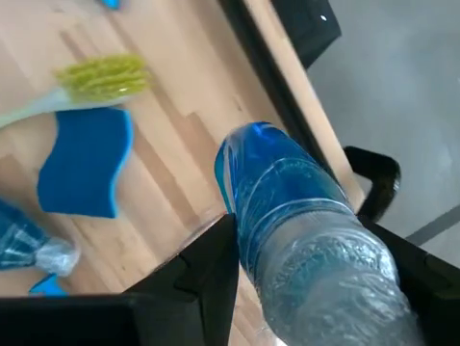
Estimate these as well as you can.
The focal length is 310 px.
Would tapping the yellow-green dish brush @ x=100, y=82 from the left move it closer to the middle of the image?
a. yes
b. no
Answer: a.
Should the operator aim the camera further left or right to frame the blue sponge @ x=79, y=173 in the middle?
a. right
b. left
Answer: b.
